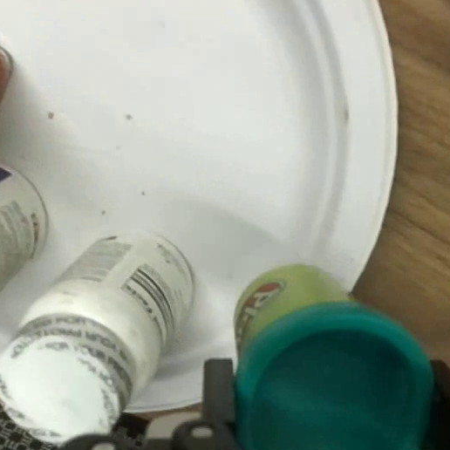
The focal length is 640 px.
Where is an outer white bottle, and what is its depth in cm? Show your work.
Location: (106, 328)
Edge pixels: (44, 293), (151, 380)
Apparent size = √((151 − 44)² + (380 − 293)²) = 138 px
True size ≈ 4.3 cm
Distance from the camera = focal length × true size / apparent size = 640 × 4.3 / 138 = 19.9 cm
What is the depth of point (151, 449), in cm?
12.7
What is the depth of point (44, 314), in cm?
19.5
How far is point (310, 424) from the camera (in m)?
0.159
